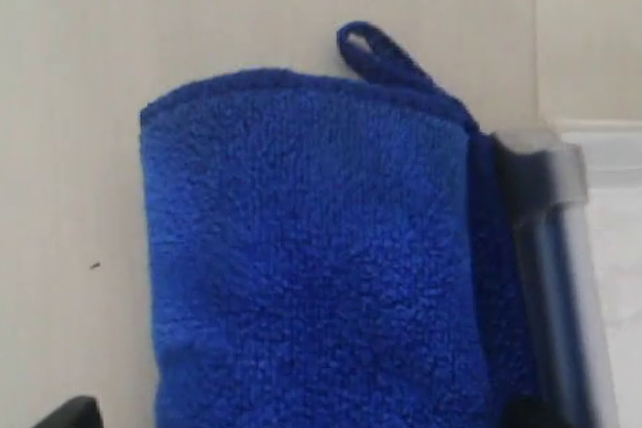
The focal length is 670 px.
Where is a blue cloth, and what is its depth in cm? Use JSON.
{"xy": [342, 346], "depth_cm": 11.2}
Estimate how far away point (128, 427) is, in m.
0.14
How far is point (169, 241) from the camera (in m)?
0.12
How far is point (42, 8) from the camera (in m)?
0.16
